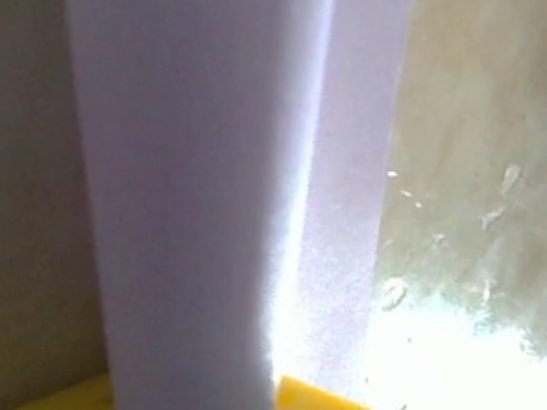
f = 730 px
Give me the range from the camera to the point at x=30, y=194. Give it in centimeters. About 7.1 cm
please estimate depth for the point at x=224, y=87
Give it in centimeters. About 5.3 cm
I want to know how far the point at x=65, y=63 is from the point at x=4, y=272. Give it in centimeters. About 2.2 cm
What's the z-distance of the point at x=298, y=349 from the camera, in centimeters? About 12.2 cm
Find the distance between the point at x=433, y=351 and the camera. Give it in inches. About 6.7 in
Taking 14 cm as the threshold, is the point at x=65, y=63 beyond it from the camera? No
